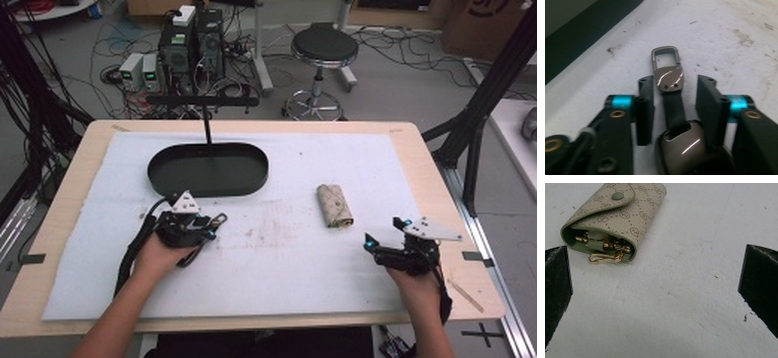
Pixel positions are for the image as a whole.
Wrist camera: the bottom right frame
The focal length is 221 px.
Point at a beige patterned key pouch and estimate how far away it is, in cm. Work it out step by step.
Location: (616, 211)
Endpoints: (585, 201), (645, 232)
Apparent size = sqrt((645 - 585)^2 + (232 - 201)^2) = 68 px
Physical size ≈ 5.8 cm
Distance from the camera = focal length * physical size / apparent size = 221 * 5.8 / 68 = 18.8 cm
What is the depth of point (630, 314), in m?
0.145
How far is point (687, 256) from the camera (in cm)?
18.4
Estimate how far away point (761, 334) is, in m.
0.138
